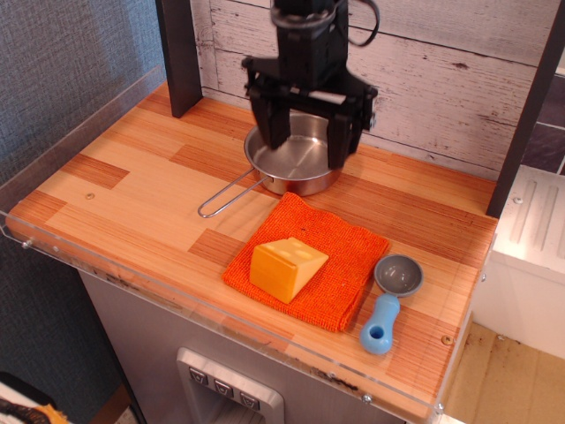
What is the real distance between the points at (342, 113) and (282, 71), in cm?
4.9
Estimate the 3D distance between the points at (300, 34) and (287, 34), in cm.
1.0
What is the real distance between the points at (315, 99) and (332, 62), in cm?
2.8
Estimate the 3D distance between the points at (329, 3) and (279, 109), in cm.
9.6
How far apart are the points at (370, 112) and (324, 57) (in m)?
0.046
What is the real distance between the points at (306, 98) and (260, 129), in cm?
4.6
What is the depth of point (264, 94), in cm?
38.0
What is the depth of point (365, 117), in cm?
35.2
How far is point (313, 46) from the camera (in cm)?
32.8
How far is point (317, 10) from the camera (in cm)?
31.4
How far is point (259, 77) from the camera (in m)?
0.383
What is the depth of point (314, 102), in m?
0.369
